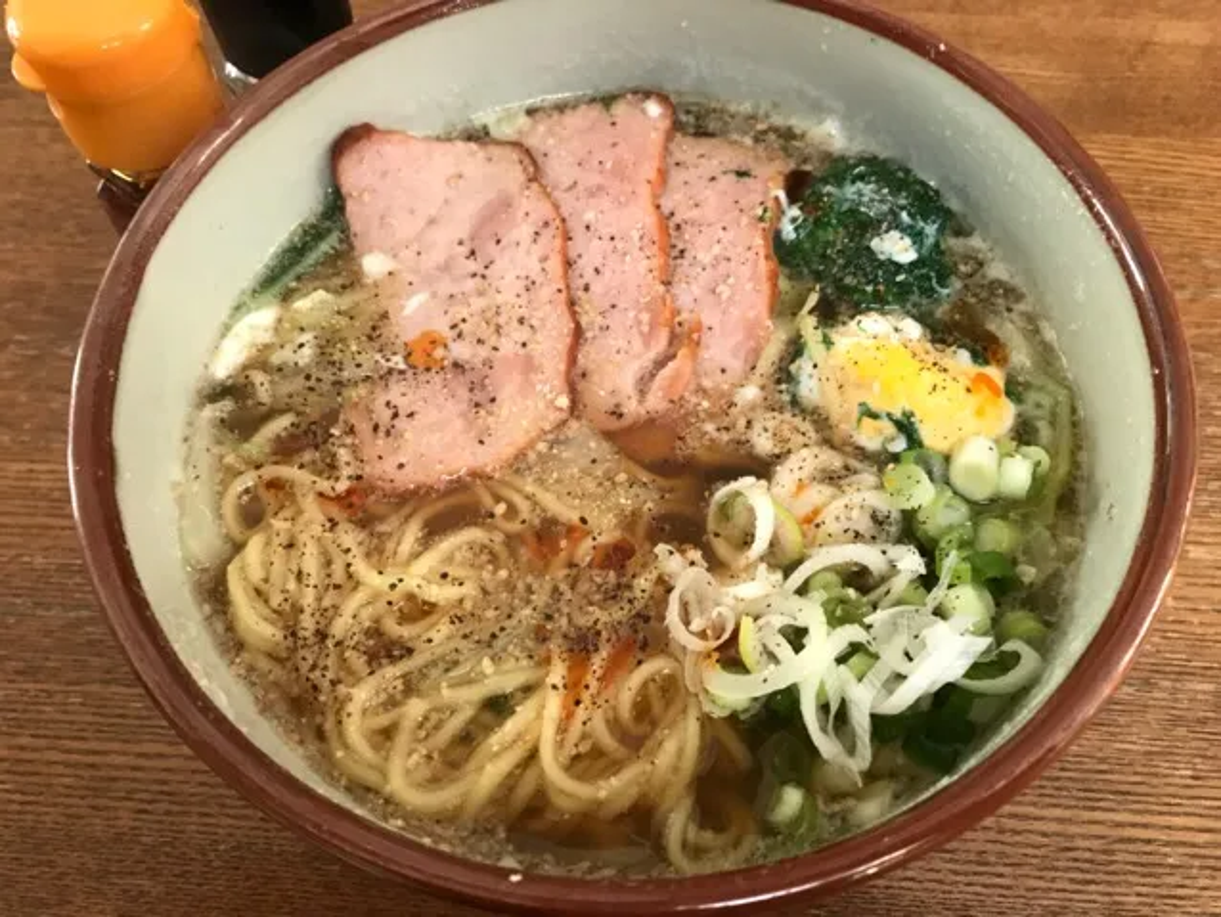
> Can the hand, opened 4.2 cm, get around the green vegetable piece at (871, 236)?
yes
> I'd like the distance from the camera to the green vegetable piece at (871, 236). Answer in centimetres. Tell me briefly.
35.8 cm, roughly.
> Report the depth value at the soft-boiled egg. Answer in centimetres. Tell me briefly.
The camera is 33.6 cm from the soft-boiled egg.
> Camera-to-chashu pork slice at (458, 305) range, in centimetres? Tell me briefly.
Close to 36.0 cm.
